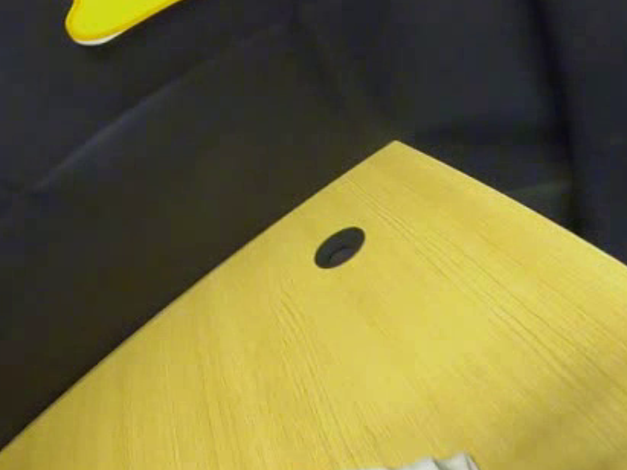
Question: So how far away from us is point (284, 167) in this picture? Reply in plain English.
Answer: The range from the camera to point (284, 167) is 0.545 meters.

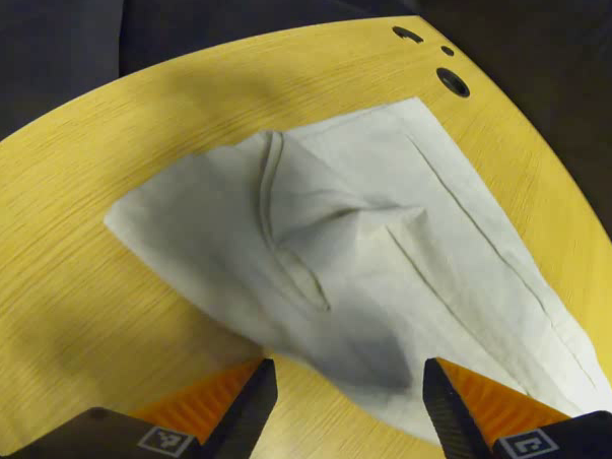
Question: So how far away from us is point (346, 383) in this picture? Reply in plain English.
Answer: The range from the camera to point (346, 383) is 0.151 meters.

